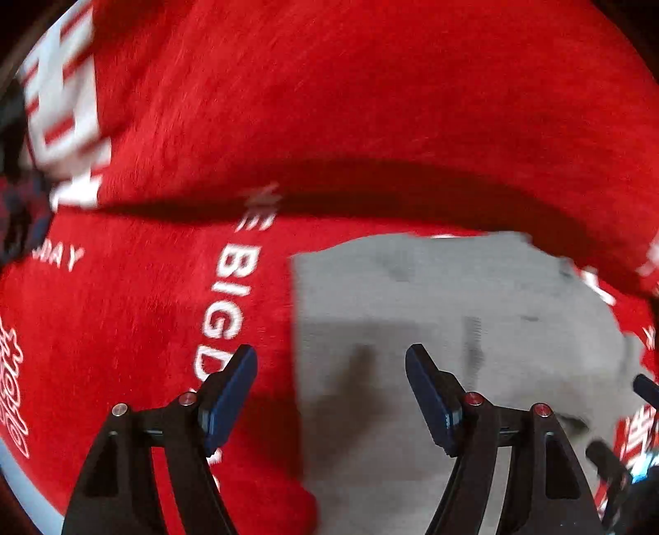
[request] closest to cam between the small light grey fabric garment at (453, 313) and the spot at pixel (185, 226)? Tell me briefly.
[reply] Should be the small light grey fabric garment at (453, 313).
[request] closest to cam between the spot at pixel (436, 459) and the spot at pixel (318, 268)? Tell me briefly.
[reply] Should be the spot at pixel (436, 459).
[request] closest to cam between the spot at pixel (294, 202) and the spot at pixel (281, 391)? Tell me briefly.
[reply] Should be the spot at pixel (281, 391).
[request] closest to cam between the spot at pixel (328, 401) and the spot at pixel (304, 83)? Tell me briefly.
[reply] Should be the spot at pixel (304, 83).
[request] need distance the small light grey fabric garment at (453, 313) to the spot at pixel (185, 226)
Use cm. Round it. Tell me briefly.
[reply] Estimated: 24 centimeters.
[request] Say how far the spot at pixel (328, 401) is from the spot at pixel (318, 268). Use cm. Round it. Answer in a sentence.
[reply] That's roughly 9 centimeters.
